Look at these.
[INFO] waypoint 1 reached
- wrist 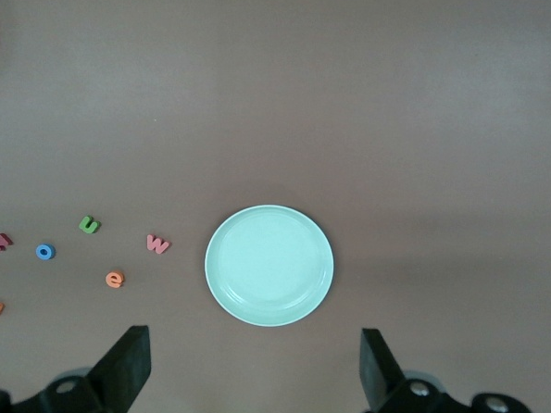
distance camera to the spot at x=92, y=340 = 612 millimetres.
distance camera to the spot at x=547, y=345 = 596 millimetres.
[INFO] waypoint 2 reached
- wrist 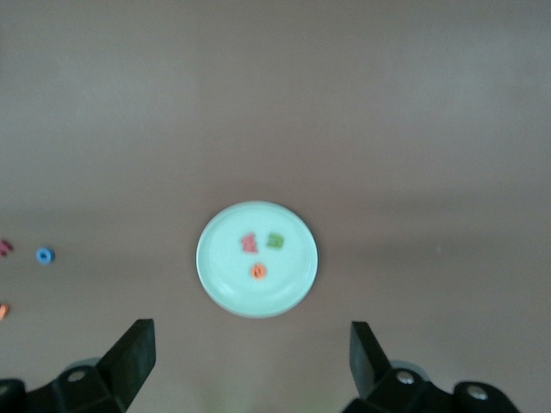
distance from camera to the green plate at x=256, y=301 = 582 millimetres.
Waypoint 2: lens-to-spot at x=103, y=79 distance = 505 millimetres.
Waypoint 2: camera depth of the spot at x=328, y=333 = 604 millimetres.
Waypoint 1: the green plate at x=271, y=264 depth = 575 millimetres.
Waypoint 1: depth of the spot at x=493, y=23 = 504 millimetres.
